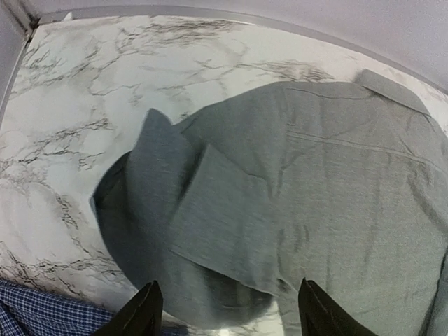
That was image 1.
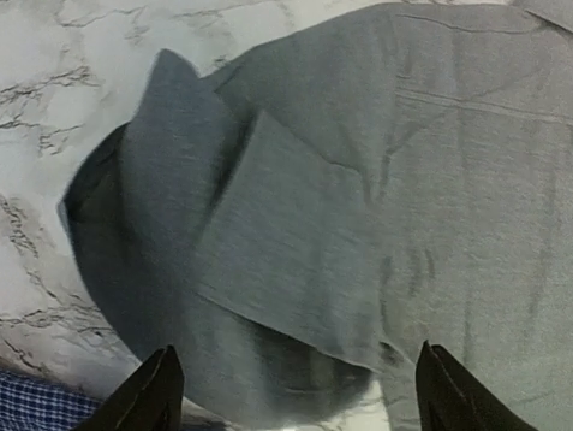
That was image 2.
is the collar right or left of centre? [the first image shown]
Right.
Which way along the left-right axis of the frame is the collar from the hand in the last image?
Right.
